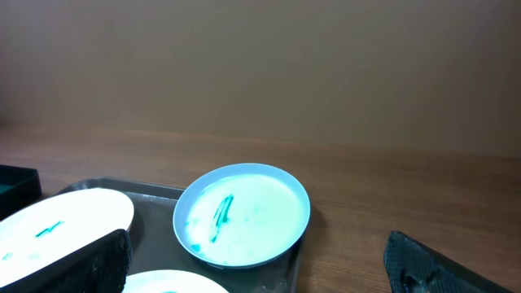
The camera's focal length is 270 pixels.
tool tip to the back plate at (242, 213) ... 0.281 m.
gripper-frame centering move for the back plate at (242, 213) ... Left 0.024 m, down 0.168 m.
